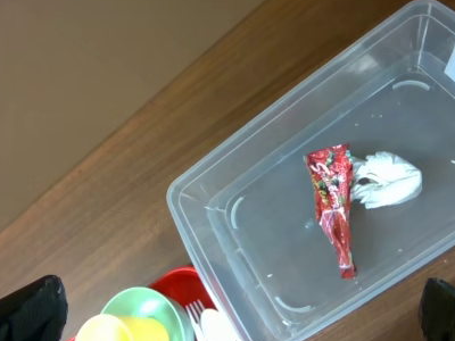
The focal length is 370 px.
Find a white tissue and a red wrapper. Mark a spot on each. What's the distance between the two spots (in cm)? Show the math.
White tissue: at (394, 186), depth ≈ 36.2 cm
Red wrapper: at (328, 160), depth ≈ 38.7 cm
Gap in the image plane ≈ 6.5 cm
Depth gap = 38.7 - 36.2 = 2.5 cm
Total distance = √(gap in the image plane² + depth gap²) = √(6.5² + 2.5²) = 7.0 cm
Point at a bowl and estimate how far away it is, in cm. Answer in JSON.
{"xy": [140, 302], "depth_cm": 41.4}
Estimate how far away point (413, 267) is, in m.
0.301
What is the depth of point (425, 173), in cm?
38.3
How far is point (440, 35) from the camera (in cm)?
34.5
